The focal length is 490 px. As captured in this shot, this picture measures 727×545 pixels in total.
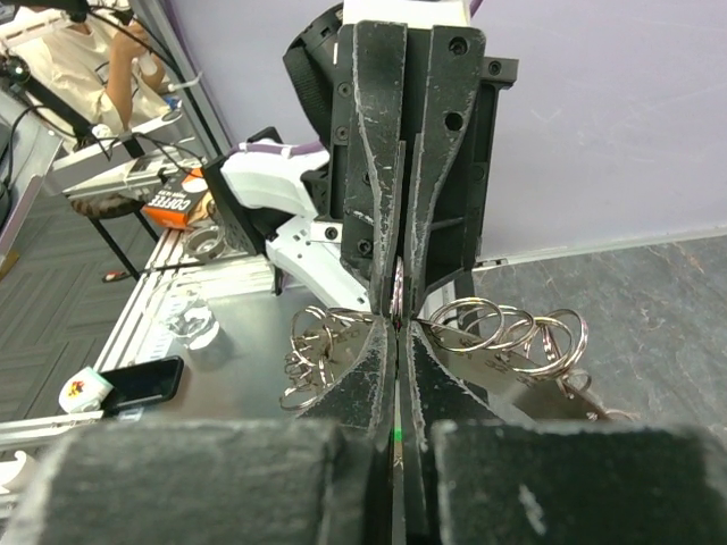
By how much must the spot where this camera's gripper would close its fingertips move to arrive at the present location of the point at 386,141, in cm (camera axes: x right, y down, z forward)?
(-0.2, -6.6, 3.2)

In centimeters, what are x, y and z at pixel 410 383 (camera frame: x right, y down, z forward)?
(0.9, 2.2, 9.5)

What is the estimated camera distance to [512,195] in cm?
74.7

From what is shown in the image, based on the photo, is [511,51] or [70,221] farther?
[70,221]

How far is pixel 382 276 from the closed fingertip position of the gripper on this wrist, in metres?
0.022

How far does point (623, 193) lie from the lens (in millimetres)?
724

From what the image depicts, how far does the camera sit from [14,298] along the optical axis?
8.300ft

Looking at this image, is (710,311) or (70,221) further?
(70,221)

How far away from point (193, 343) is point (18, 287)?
7.603ft

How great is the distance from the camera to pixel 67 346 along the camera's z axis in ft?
7.083

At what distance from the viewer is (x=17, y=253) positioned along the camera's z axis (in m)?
2.840

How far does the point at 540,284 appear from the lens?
2.349ft

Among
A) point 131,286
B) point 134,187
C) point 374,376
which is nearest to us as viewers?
point 374,376

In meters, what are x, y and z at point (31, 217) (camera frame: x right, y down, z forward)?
(-2.000, -0.334, 3.118)

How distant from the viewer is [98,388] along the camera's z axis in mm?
747

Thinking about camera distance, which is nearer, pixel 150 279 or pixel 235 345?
pixel 235 345

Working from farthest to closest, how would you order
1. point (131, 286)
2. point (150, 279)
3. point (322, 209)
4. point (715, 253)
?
point (131, 286) > point (150, 279) > point (715, 253) > point (322, 209)

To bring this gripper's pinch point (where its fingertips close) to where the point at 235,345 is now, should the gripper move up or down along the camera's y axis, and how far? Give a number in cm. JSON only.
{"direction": "down", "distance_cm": 9.7}

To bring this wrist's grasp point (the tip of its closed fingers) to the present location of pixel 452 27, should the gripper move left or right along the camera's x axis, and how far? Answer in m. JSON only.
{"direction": "right", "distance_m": 0.024}

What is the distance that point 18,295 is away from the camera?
2.544 meters

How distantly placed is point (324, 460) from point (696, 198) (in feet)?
2.854

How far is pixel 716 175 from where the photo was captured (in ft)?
2.259

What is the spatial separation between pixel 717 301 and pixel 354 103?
64.9cm

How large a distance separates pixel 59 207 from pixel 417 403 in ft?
11.775

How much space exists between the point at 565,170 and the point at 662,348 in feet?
0.937

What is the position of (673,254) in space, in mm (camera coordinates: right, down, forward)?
(461, -26, 689)

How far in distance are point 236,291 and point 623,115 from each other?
2.192 ft
